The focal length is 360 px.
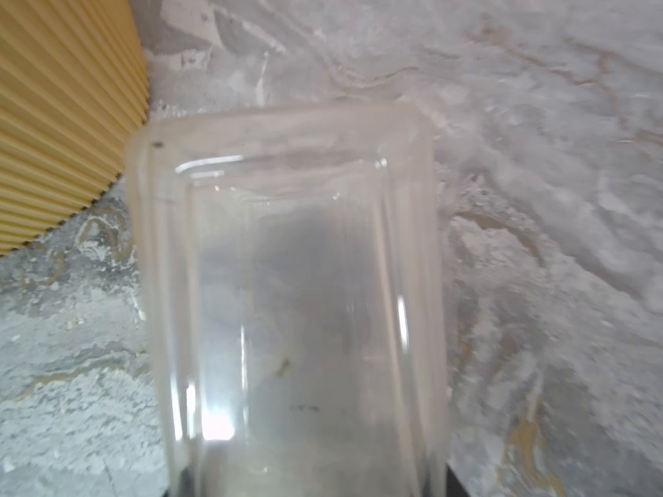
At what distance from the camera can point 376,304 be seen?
0.477 ft

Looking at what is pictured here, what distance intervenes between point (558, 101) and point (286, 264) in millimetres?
137

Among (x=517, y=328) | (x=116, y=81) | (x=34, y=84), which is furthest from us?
(x=517, y=328)

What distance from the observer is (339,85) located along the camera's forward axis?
15.8 cm

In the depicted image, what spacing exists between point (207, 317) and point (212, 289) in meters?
0.01

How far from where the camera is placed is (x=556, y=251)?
6.02 inches

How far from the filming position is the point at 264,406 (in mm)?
137

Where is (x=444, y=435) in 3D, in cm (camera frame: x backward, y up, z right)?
(-14.1, -6.7, 4.3)

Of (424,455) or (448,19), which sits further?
(448,19)

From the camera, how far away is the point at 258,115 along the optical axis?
152 millimetres

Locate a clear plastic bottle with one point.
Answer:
(298, 316)

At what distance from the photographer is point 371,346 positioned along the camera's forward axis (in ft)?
0.47

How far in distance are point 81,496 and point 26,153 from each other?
0.12 meters

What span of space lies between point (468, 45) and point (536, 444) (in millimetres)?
158

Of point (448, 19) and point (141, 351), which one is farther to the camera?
point (448, 19)

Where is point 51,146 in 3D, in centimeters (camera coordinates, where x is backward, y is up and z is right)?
(-10.8, 3.0, -8.7)

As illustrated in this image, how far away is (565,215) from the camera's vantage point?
0.509ft

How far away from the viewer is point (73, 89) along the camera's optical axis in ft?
0.35
